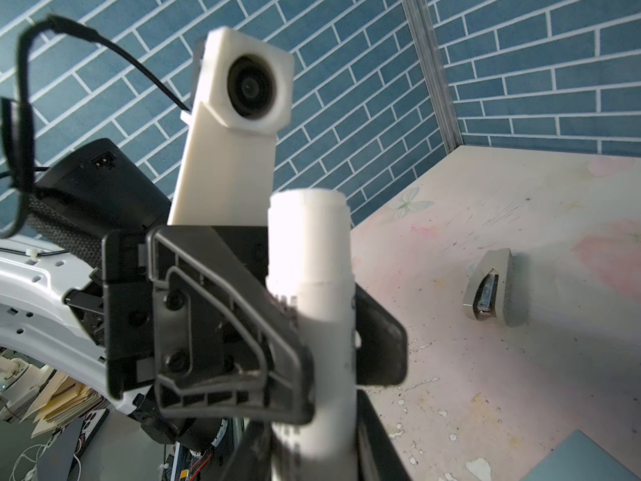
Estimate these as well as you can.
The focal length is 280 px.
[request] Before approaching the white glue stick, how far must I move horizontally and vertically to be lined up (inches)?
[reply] Right 0.2 inches; up 2.1 inches
